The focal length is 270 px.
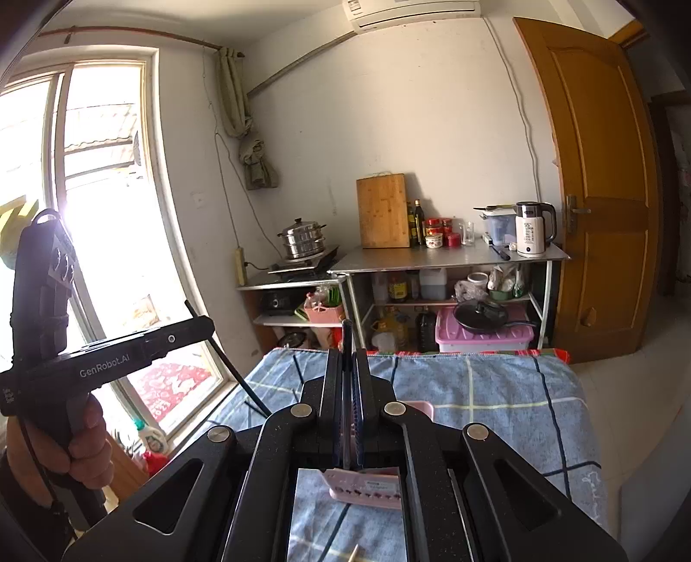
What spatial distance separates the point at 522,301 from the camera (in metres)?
1.311

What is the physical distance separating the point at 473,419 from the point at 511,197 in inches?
54.32

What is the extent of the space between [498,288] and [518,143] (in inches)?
34.38

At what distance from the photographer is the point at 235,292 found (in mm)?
1585

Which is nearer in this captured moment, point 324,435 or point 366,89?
point 324,435

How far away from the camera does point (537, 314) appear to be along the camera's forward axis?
1.134 metres

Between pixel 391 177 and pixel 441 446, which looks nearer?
pixel 441 446

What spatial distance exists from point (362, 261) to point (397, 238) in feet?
0.966

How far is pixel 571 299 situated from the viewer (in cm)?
101.9

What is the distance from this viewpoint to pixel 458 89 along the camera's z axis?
1.111 meters

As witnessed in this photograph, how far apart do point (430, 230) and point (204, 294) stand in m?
1.344

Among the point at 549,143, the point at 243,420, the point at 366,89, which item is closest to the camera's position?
the point at 243,420

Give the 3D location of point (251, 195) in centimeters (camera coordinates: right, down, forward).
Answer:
(-63.6, -65.7, 168.1)

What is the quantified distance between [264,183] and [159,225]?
791mm

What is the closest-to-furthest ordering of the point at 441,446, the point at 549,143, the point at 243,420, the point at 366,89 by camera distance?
the point at 441,446
the point at 243,420
the point at 549,143
the point at 366,89

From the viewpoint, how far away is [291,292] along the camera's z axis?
1640mm

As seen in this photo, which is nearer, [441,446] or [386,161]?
[441,446]

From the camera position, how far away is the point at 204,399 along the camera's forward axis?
4.631ft

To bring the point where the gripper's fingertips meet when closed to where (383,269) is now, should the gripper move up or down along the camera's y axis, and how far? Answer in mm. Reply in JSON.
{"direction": "up", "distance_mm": 133}

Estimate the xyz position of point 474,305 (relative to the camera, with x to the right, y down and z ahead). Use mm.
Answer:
(705, 84, 1313)

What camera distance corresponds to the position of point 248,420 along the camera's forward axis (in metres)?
0.497

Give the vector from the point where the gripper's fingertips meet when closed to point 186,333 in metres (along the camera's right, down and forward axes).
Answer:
(-0.111, -0.006, 0.033)

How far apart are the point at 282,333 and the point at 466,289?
1260 mm

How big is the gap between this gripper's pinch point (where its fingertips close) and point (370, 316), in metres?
1.477

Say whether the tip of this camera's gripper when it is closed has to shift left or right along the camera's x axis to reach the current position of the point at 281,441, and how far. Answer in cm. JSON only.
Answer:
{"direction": "left", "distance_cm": 1.8}

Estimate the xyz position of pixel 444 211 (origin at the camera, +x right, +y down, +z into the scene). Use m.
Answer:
(0.596, -0.469, 1.451)

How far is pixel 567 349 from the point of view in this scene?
1114mm
